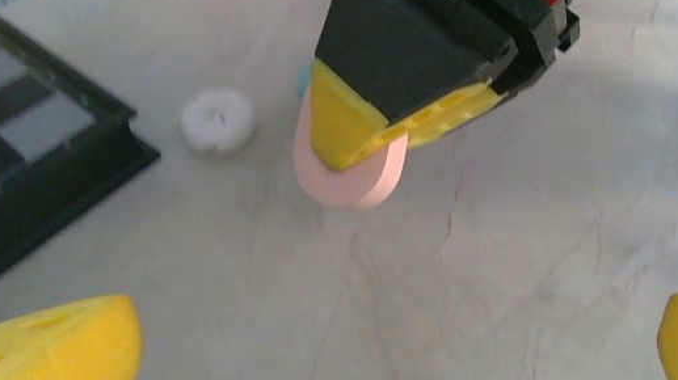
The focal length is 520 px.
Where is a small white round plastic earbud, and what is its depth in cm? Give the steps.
Location: (217, 122)
Edge pixels: (180, 121), (255, 121)
Span in the image = 255 - 180 = 75 px
True span ≈ 4.8 cm
Distance from the camera = focal length · true span / span in the image = 520 · 4.8 / 75 = 33.3 cm
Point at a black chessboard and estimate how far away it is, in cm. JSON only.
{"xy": [49, 155], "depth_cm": 28.7}
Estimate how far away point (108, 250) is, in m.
0.290
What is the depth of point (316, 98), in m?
0.178
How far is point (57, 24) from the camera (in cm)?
45.2
